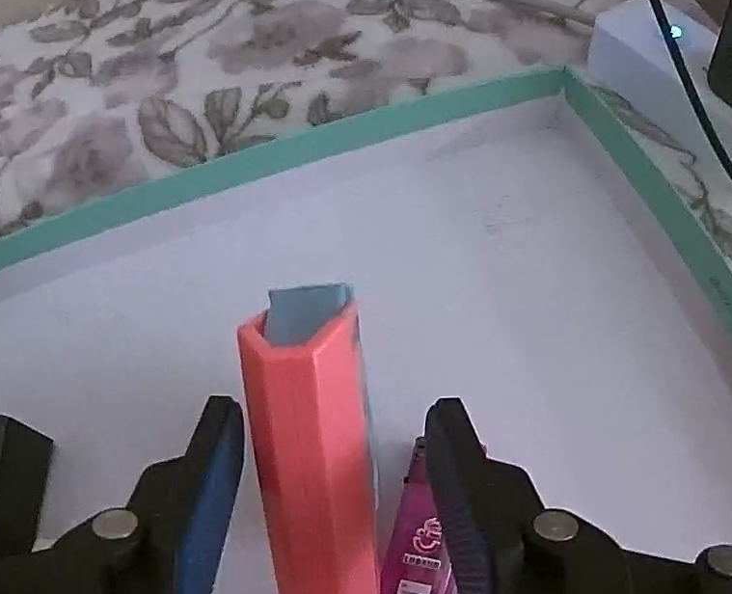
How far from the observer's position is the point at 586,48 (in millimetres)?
262

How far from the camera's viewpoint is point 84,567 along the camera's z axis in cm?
6.7

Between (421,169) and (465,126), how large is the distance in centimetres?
2.4

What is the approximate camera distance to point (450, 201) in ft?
0.71

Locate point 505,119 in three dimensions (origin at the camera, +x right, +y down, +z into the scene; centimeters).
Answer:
(5.6, -6.9, 22.3)

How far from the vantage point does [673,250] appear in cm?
18.3

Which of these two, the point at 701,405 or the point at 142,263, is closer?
the point at 701,405

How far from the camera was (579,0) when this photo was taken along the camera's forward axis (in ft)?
0.94

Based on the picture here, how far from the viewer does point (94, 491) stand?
173 mm

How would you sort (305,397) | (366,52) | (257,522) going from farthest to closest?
1. (366,52)
2. (257,522)
3. (305,397)

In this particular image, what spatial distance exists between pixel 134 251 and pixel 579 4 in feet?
0.86

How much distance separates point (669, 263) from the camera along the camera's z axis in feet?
0.61

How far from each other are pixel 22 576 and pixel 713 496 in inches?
6.91

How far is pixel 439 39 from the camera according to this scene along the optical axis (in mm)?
275

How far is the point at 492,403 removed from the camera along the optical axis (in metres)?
0.18

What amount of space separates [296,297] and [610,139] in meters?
0.15

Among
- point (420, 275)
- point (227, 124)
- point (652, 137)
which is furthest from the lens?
point (227, 124)

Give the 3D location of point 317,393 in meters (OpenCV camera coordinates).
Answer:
(-0.008, 0.017, 0.102)

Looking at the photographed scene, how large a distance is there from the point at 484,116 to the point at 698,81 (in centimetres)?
9.5

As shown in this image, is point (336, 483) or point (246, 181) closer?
point (336, 483)

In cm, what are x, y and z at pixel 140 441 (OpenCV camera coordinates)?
(-7.3, 4.8, 18.2)

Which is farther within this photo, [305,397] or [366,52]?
[366,52]
